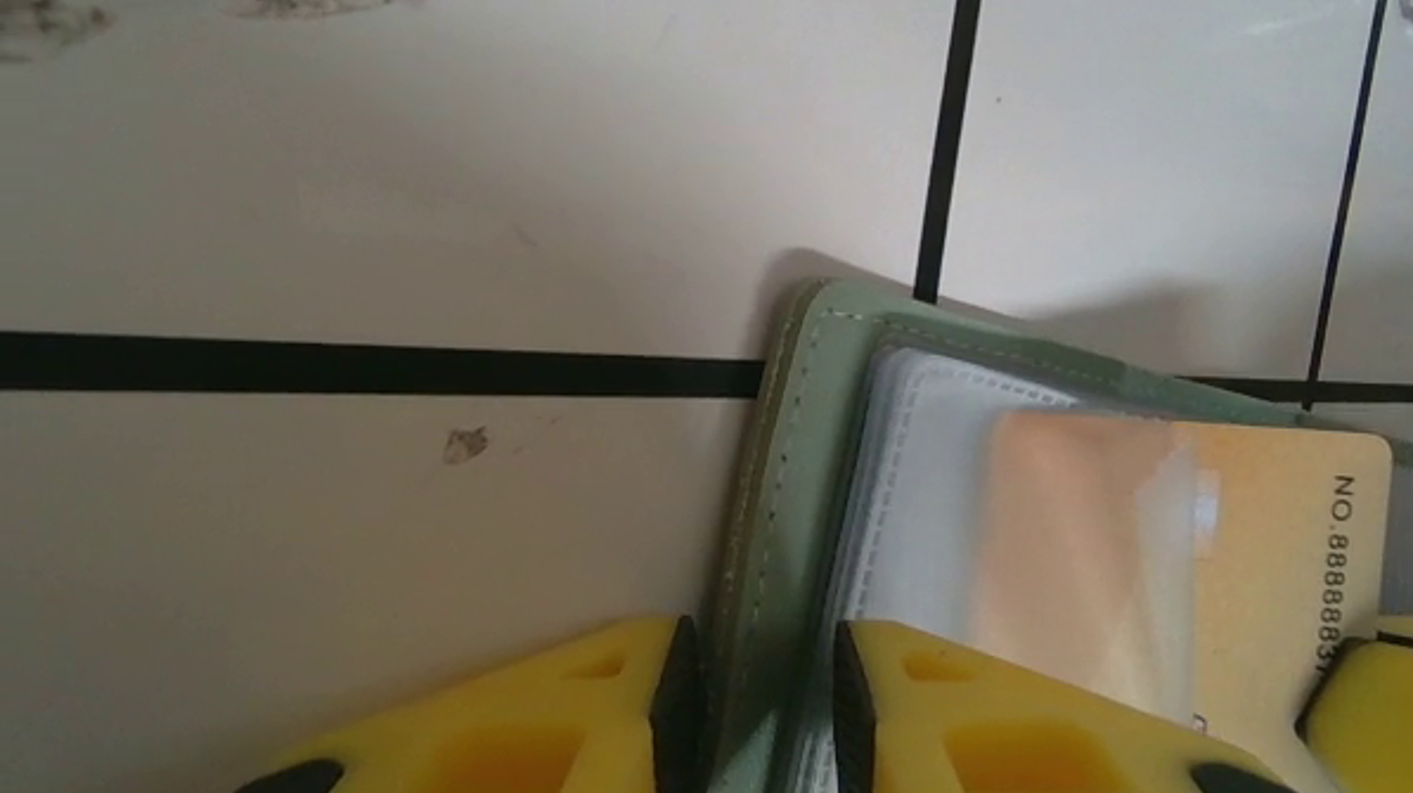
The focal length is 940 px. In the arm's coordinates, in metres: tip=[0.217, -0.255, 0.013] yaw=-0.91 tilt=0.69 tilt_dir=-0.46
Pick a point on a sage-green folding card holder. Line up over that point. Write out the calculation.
Sage-green folding card holder: at (801, 434)
Going straight down, the gripper lands at: (767, 661)
Error right in the picture ≈ 0.005 m
Error up in the picture ≈ 0.023 m
Picture right, in the arm's axes = (cos(yaw), sin(yaw)) = (cos(-0.91), sin(-0.91)) = (0.614, -0.790)
Picture up, in the arm's axes = (-sin(yaw), cos(yaw)) = (0.790, 0.614)
Move = error right · picture right + error up · picture up = 0.005 · (0.614, -0.790) + 0.023 · (0.790, 0.614) = (0.021, 0.010) m
New position = tip + move = (0.217, -0.255) + (0.021, 0.010) = (0.238, -0.245) m
Length of the move = √(0.021² + 0.010²) = 0.023 m
Lined up already (within 0.02 m)? 0.023 ≥ 0.02, so no
